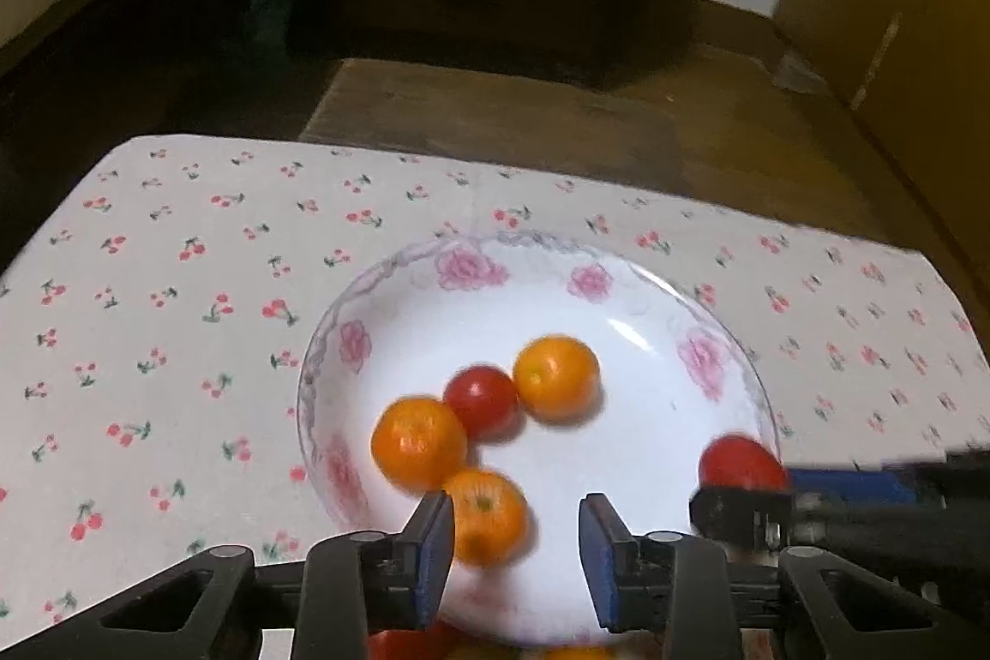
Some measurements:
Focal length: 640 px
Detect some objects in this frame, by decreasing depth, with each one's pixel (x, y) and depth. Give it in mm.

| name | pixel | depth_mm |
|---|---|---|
| white floral plate | [675, 381] | 282 |
| orange fruit | [556, 378] | 246 |
| orange fruit | [417, 442] | 215 |
| orange fruit | [490, 512] | 207 |

